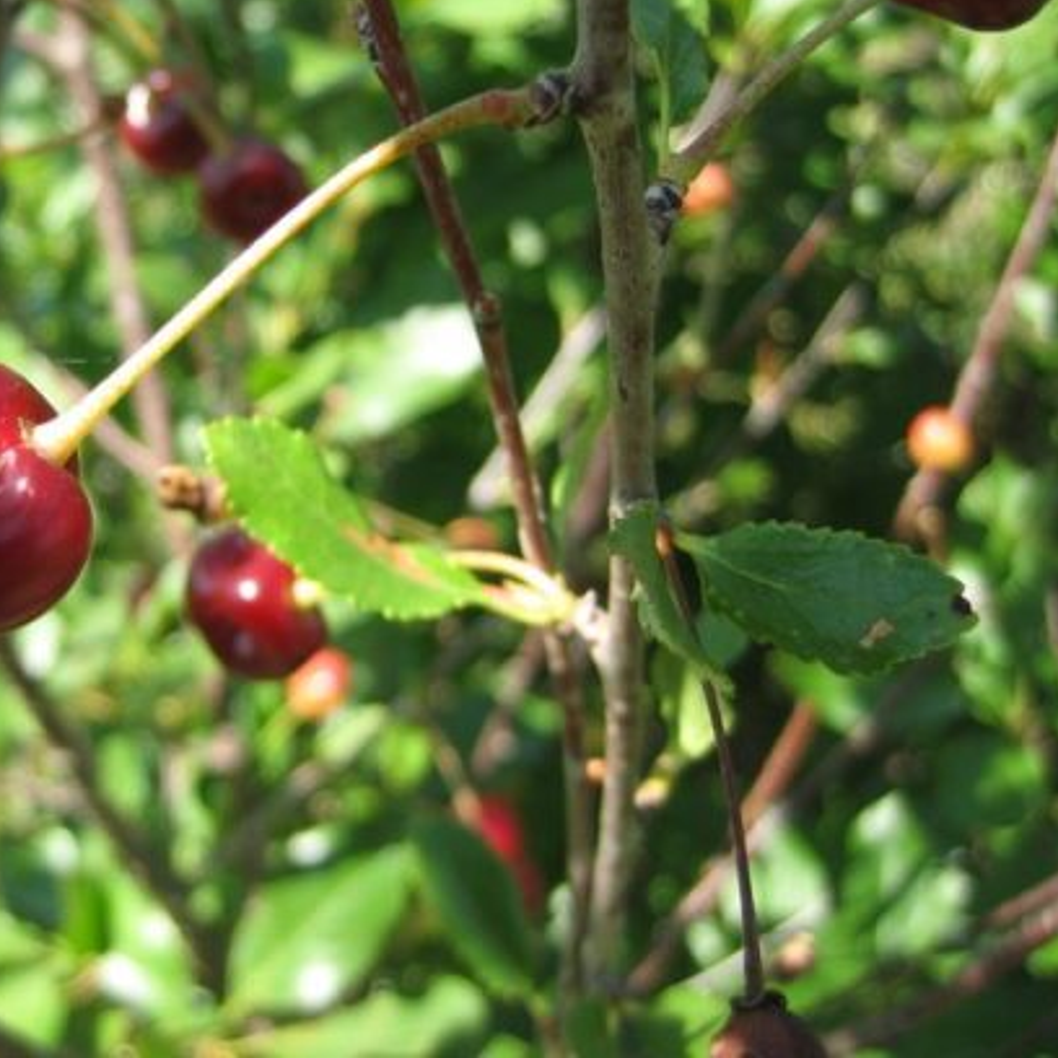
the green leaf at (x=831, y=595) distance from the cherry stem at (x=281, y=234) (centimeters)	4.3
